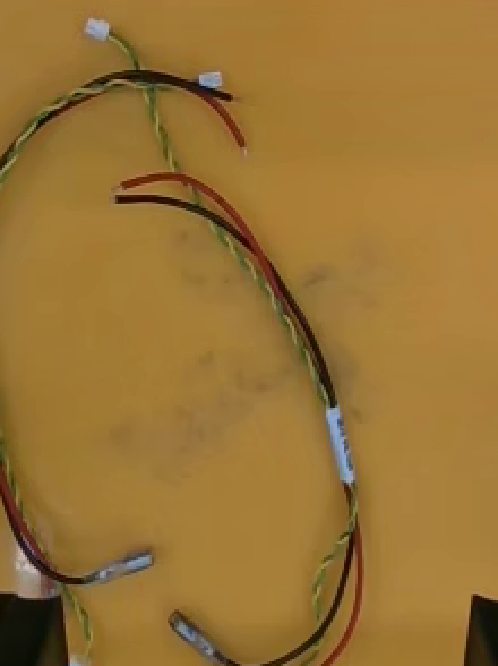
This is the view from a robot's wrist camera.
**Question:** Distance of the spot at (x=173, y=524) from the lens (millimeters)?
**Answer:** Approximately 277 mm.

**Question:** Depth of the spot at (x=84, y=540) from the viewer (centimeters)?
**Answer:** Roughly 28.1 cm from the viewpoint.

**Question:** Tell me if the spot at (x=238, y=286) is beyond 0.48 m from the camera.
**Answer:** no

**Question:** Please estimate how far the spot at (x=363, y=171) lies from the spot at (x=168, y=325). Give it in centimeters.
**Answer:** ~6.9 cm

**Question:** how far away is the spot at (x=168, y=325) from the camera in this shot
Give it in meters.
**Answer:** The camera is 0.252 m from the spot at (x=168, y=325).

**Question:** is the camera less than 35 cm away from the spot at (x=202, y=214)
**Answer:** yes

